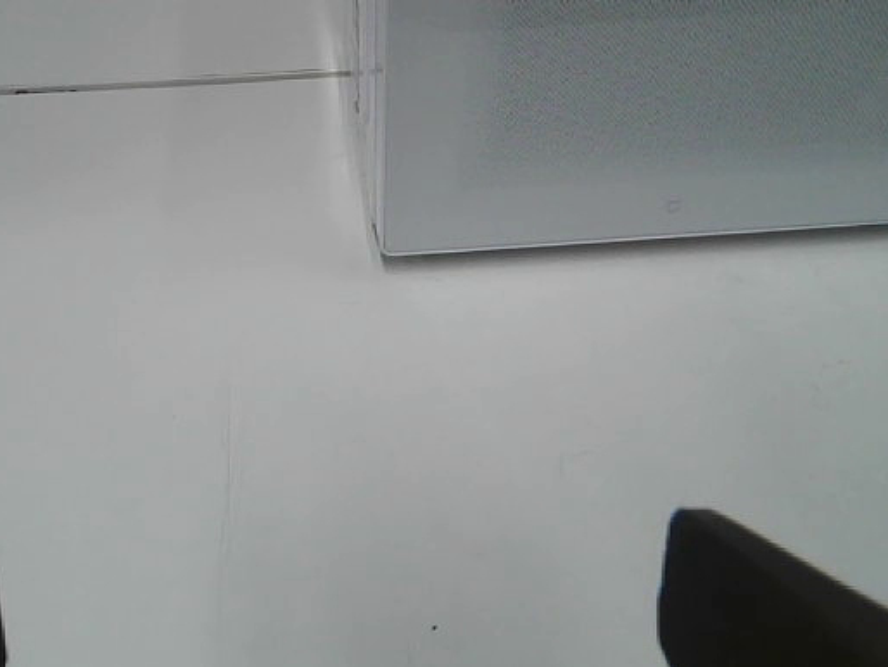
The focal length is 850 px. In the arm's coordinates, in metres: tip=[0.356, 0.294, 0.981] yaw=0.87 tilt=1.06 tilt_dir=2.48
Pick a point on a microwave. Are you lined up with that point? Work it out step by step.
Microwave: pixel (520, 121)
Where the gripper would land, going straight down: below the picture
Error right in the picture ~ 0.094 m
Error up in the picture ~ 0.345 m
Picture right, in the arm's axes = (cos(yaw), sin(yaw)) = (cos(0.87), sin(0.87)) = (0.645, 0.764)
Picture up, in the arm's axes = (-sin(yaw), cos(yaw)) = (-0.764, 0.645)
Move = error right * picture right + error up * picture up = 0.094 * (0.645, 0.764) + 0.345 * (-0.764, 0.645) = (-0.203, 0.294) m
Goal = tip + move = (0.356, 0.294) + (-0.203, 0.294) = (0.153, 0.588) m
Distance to move = sqrt((-0.203)**2 + 0.294**2) = 0.357 m
Lined up (within 0.02 m)? 0.357 >= 0.02, so no
